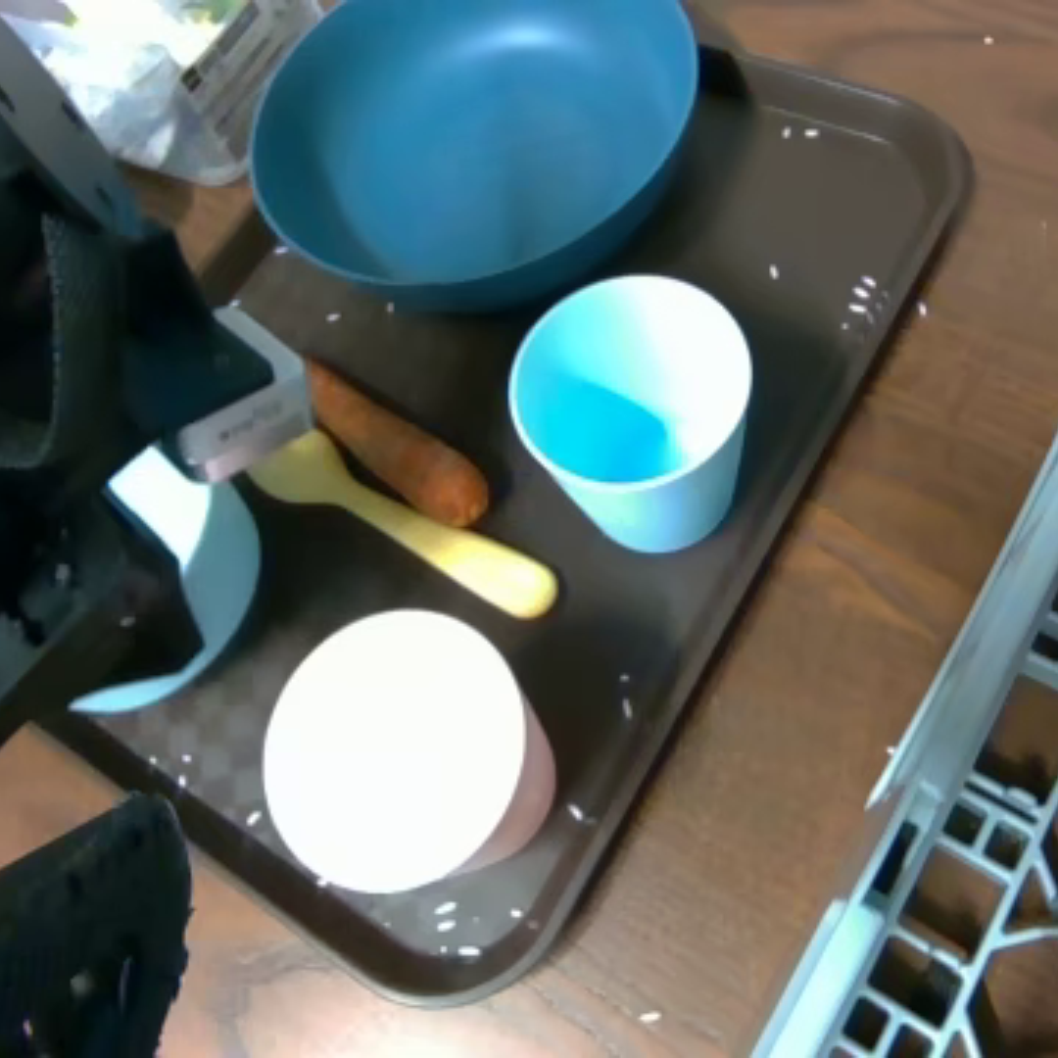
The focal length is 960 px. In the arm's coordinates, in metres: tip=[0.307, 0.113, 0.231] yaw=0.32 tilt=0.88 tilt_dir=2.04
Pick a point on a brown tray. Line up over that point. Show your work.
Brown tray: at (821, 204)
Going straight down, the gripper lands at: (751, 942)
Gap right in the image ≈ 0.046 m
Gap up in the image ≈ 0.294 m
Image right, in the arm's axes = (cos(yaw), sin(yaw)) = (cos(0.32), sin(0.32)) = (0.949, 0.315)
Image up, in the arm's axes = (-sin(yaw), cos(yaw)) = (-0.315, 0.949)
Move = gap right × image right + gap up × image up = 0.046 × (0.949, 0.315) + 0.294 × (-0.315, 0.949) = (-0.049, 0.293) m
Target = tip + move = (0.307, 0.113) + (-0.049, 0.293) = (0.258, 0.406) m
Distance to move = √((-0.049)² + 0.293²) = 0.297 m
Lined up already (within 0.02 m)? 0.297 ≥ 0.02, so no
